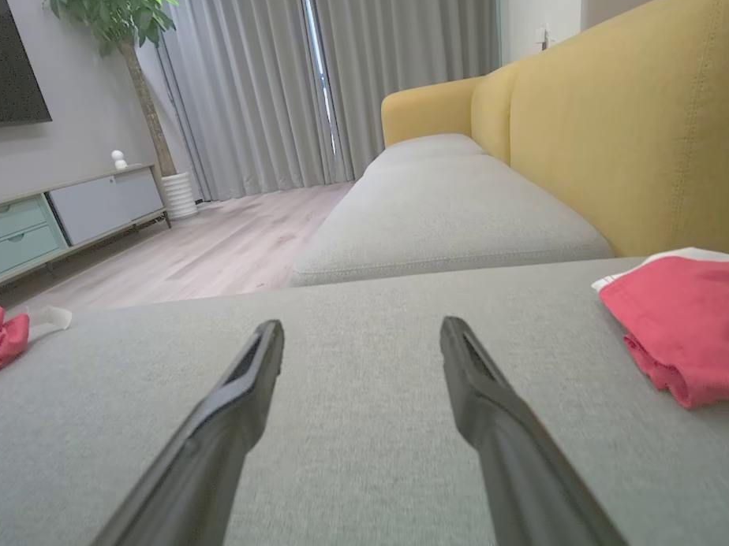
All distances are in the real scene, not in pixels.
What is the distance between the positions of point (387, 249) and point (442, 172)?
23.76 inches

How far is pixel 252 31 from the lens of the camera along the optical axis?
346.2cm

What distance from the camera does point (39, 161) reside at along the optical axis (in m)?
2.377

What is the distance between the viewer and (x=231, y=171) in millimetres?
3921

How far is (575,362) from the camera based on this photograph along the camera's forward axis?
0.895ft

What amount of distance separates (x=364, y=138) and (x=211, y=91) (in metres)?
1.488

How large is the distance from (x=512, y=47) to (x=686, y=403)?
3.145m

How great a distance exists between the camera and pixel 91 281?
80.62 inches

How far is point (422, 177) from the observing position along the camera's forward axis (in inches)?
45.31

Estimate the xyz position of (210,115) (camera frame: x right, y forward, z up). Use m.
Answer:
(-1.472, 3.764, 1.503)

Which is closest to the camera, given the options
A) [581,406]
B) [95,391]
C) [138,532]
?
[138,532]

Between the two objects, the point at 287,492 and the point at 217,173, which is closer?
the point at 287,492

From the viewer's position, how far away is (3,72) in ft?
6.958

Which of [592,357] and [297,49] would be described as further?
[297,49]

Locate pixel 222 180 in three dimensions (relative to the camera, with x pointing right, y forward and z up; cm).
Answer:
(-144.1, 396.6, 93.1)

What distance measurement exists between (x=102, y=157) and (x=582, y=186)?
10.652 ft

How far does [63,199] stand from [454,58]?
303.9 centimetres

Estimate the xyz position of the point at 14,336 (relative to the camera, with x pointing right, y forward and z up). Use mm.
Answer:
(-416, 438, -75)

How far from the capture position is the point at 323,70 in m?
3.511

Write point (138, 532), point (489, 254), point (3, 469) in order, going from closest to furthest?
point (138, 532), point (3, 469), point (489, 254)

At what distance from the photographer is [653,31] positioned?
0.558m

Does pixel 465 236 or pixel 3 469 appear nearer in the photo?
pixel 3 469

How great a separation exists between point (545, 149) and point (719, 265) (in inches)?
33.65
